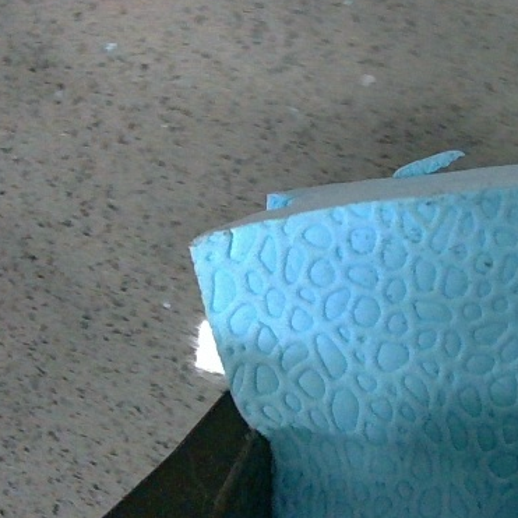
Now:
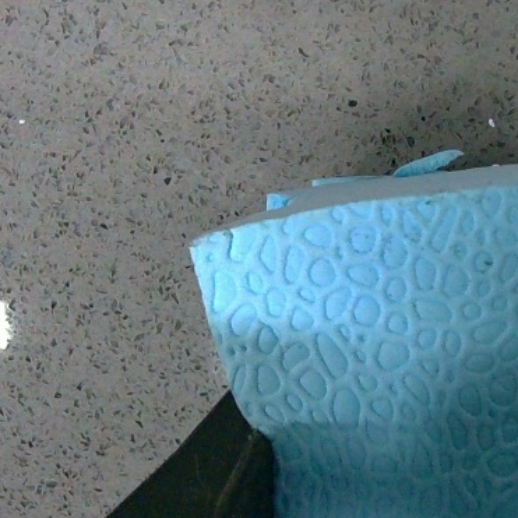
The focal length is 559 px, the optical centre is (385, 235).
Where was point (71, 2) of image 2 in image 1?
[270, 10]
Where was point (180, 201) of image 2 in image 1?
hidden
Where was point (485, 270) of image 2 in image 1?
moved
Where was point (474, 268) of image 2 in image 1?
moved
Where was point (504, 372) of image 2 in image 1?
moved
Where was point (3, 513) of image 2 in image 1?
hidden
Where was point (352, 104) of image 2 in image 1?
out of view
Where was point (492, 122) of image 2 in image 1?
out of view
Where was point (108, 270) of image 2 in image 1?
hidden
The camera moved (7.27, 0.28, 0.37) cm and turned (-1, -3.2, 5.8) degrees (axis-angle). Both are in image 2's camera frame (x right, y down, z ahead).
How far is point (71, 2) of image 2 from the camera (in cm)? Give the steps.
Match in image 1: (270, 10)
Lens distortion: small
Without the rotation = (270, 10) rotated by (1, 3.2, -5.8) degrees = (279, 12)
Parallax in x = 279 − 71 = 208 px
Pixels from centre = 279 − 385 = -106 px
Depth = (focal length × move right − pixels from centre × move ahead) / parallax = (559 × 7.27 − (-106) × 0.37) / 208 = (4063.93 − (-39.22)) / 208 = 4103.15 / 208 = 19.7 cm
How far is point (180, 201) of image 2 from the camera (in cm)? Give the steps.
Match in image 1: hidden, so can't triangulate
Estimated depth ≈ 19.6 cm
